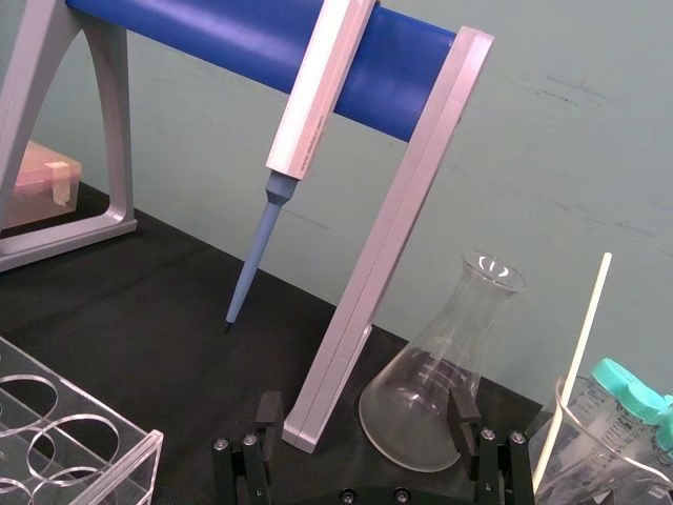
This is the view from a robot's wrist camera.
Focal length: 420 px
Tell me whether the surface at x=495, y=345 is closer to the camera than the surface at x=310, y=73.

nope

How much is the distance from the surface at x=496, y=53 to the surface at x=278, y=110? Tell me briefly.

0.340 metres

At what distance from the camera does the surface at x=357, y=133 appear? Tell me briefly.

Somewhere near 0.641 metres.

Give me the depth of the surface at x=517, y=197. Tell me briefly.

Maybe 0.595 metres.

